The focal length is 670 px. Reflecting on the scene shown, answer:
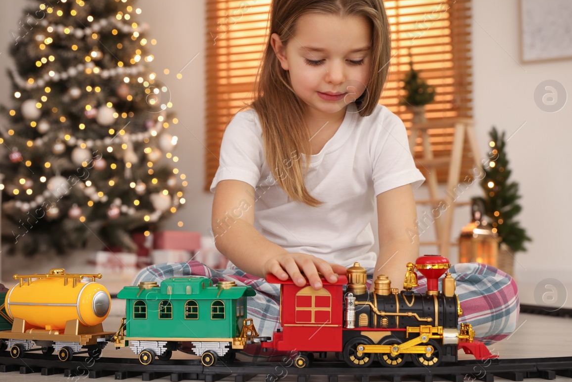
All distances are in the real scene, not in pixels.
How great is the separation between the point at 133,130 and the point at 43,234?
90 cm

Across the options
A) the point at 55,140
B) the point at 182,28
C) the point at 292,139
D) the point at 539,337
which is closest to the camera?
the point at 292,139

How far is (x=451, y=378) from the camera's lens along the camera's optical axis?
1.14 metres

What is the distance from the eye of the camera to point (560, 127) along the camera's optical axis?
15.3 feet

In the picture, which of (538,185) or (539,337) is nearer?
(539,337)

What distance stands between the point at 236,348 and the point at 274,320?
252 millimetres

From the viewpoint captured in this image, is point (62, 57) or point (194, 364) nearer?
point (194, 364)

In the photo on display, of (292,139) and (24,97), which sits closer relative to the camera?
(292,139)

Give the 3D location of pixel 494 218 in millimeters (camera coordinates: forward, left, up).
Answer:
(4219, -1286, -170)

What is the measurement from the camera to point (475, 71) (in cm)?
483

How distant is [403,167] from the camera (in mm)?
1549

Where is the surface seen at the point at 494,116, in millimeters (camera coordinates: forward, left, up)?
(4784, -1456, 521)

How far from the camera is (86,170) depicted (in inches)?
167

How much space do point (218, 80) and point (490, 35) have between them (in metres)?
2.01

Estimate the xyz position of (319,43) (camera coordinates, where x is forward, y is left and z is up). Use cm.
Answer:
(139, -7, 30)

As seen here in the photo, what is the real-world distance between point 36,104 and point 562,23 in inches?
139

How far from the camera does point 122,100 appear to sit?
14.3 ft

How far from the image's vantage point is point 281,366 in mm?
1174

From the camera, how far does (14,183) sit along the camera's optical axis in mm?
4252

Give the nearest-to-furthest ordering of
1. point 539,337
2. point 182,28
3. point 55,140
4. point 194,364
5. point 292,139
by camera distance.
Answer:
point 194,364
point 292,139
point 539,337
point 55,140
point 182,28

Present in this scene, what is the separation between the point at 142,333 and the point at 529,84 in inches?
164

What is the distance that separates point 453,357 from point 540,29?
4073 millimetres

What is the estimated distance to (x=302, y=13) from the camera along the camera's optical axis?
1428mm
